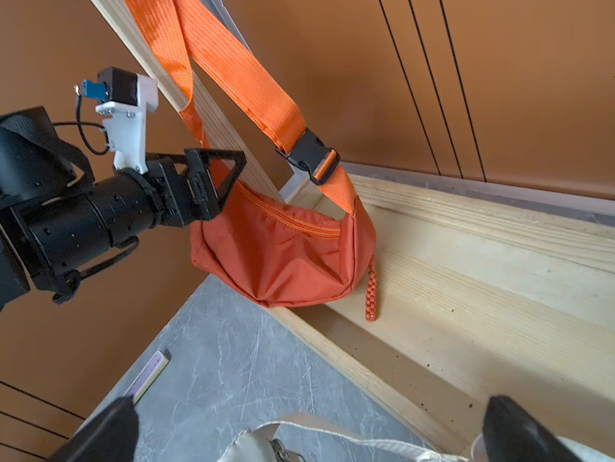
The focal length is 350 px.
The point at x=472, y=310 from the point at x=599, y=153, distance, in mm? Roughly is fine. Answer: 211
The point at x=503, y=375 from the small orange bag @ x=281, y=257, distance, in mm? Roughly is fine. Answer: 268
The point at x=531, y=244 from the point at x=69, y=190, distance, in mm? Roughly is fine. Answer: 449
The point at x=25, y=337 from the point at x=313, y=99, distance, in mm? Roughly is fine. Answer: 589
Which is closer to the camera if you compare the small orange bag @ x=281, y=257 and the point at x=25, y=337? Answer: small orange bag @ x=281, y=257
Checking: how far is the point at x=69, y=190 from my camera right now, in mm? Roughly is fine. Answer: 285
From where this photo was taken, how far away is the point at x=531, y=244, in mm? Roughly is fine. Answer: 382
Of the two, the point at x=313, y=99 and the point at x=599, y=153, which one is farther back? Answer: point at x=313, y=99
